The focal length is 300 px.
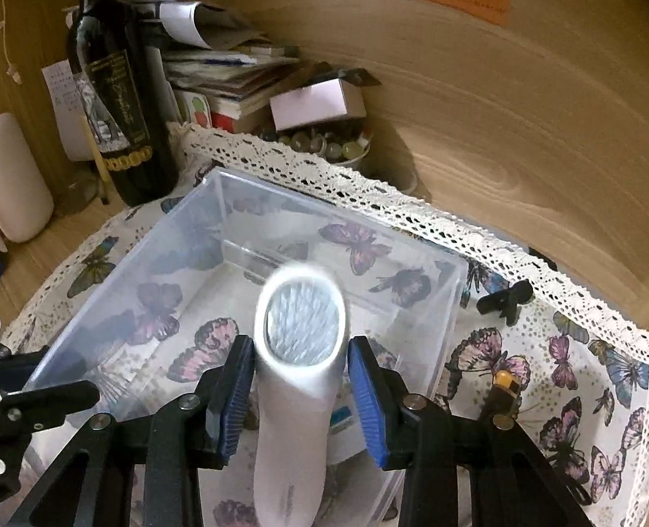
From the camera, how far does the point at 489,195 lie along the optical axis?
0.29 m

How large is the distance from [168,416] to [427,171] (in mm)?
322

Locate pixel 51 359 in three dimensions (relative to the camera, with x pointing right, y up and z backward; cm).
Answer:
(-12.8, -4.5, -9.3)

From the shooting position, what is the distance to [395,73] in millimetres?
249

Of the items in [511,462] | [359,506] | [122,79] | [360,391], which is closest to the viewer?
[511,462]

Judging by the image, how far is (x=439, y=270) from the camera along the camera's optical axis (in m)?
0.15

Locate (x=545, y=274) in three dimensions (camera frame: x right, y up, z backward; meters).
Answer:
(0.206, -0.008, -0.226)

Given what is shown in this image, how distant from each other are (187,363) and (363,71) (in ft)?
0.91

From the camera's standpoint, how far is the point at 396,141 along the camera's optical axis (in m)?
0.30

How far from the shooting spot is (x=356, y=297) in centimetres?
20.9

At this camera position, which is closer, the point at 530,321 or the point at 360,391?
the point at 360,391

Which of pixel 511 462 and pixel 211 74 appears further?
pixel 211 74

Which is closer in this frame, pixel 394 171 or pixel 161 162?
pixel 161 162

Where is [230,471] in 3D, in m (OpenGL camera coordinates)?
(-0.050, -0.117, -0.134)

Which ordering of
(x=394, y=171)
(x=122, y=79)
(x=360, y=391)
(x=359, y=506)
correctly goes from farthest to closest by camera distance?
(x=394, y=171) > (x=122, y=79) > (x=359, y=506) > (x=360, y=391)

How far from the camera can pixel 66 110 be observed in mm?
232

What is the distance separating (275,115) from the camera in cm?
25.4

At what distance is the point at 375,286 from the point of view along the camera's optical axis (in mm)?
190

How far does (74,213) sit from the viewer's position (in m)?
0.26

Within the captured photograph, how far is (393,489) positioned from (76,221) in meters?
0.37

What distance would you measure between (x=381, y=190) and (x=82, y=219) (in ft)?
1.04

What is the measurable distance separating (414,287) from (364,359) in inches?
3.40

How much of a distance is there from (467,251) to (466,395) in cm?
12.4
